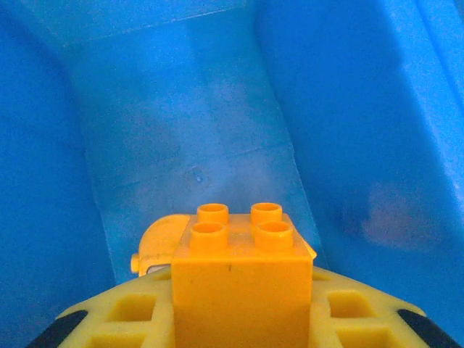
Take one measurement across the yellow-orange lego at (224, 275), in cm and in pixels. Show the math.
Real size: about 3.0 cm
Endpoints: (172, 275), (311, 275)
Apparent size = 311 - 172 = 139 px
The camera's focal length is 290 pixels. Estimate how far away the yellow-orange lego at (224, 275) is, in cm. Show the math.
Distance from the camera = focal length * real size / apparent size = 290 * 3.0 / 139 = 6.3 cm
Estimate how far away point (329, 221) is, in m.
0.15
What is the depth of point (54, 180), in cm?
13.7
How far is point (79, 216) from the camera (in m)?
0.15
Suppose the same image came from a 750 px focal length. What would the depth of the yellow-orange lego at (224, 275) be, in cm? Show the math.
Distance from the camera = focal length * real size / apparent size = 750 * 3.0 / 139 = 16.2 cm
